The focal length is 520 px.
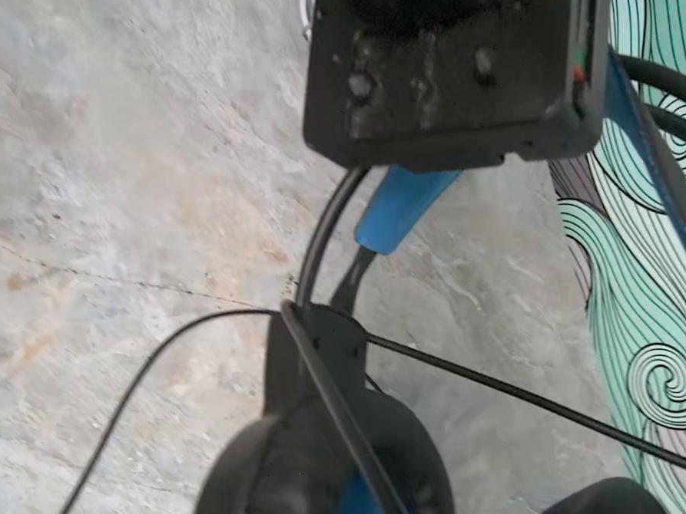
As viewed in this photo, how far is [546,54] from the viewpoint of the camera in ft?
0.33

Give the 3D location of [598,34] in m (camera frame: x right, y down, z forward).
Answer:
(0.056, -0.046, 0.110)

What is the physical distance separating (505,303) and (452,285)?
0.280ft

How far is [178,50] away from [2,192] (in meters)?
0.18

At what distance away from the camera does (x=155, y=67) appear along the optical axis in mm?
502

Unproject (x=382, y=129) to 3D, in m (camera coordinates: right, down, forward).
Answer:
(0.011, -0.027, 0.124)

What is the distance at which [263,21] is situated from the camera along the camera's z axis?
562 millimetres

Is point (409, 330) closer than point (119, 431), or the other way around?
point (119, 431)

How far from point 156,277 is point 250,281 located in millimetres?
72

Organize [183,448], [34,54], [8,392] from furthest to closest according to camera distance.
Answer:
[34,54], [183,448], [8,392]

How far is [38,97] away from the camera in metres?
0.46

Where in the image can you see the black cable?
(339, 419)

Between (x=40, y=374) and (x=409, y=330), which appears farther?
(x=409, y=330)

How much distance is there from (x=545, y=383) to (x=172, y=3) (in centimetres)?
54.3

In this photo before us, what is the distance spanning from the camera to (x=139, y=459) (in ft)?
1.36

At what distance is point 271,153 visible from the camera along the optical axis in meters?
0.53

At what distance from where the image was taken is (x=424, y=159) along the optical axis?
0.12 m

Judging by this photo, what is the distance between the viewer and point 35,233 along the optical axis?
0.43 m
